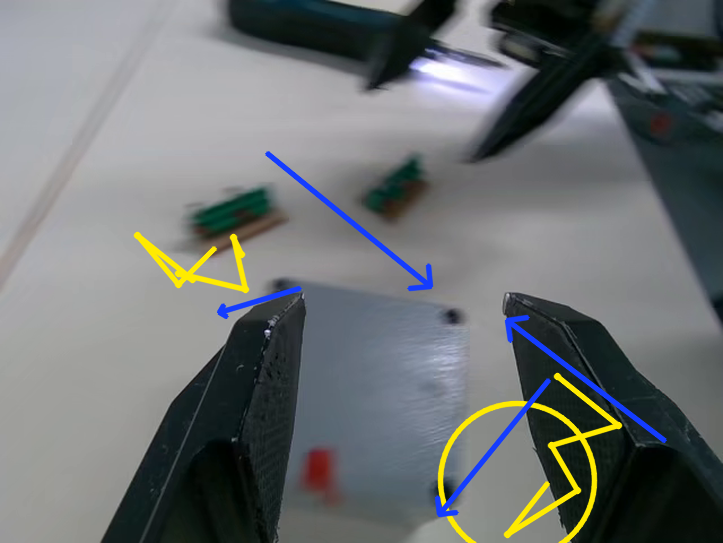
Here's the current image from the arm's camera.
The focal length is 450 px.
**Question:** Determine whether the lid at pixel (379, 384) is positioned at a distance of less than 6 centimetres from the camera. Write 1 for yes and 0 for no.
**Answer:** 0

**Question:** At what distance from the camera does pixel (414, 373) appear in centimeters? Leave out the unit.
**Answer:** 15.6

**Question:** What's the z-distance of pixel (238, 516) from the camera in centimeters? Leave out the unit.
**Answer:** 6.0

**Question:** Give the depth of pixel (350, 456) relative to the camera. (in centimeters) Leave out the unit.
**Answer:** 13.6

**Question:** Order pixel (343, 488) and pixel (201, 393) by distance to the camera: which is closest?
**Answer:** pixel (201, 393)

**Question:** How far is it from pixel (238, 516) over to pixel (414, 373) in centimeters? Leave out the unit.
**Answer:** 10.2

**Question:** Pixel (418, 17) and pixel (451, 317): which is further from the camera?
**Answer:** pixel (418, 17)

